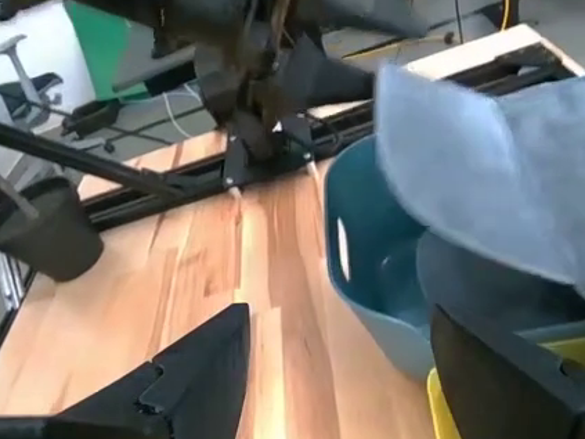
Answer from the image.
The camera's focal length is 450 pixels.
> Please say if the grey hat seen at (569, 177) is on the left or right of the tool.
right
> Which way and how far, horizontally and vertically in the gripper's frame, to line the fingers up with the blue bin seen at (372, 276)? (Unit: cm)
right: 5.1, down: 11.9
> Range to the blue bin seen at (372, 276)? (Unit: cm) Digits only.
41.4
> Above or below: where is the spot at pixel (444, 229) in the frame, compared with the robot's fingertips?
above
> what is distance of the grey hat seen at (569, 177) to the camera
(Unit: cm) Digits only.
23.6
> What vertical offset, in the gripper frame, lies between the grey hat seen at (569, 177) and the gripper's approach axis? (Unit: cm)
up: 0.5
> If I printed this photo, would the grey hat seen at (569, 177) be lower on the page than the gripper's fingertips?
no
